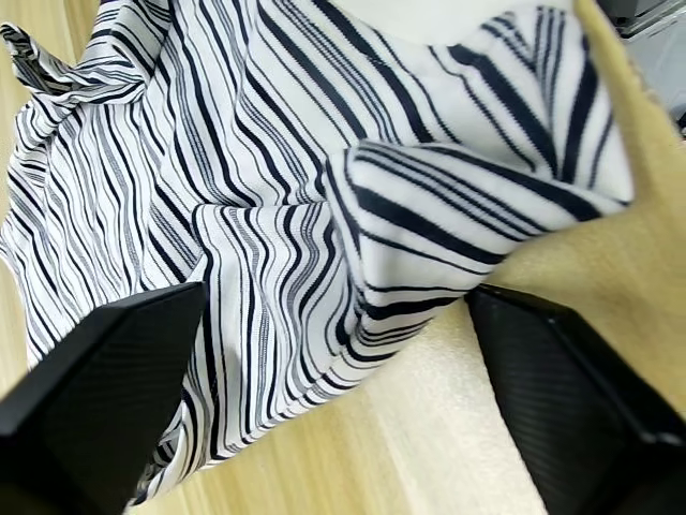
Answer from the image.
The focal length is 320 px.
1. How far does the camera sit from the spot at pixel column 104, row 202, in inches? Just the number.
7.9
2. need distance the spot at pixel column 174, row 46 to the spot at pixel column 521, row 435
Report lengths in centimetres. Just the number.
21.6
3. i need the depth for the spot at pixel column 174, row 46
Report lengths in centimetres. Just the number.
16.4
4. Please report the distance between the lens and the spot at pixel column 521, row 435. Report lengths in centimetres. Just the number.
7.1
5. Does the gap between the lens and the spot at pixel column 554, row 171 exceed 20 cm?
nope
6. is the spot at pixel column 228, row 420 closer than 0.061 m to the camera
nope
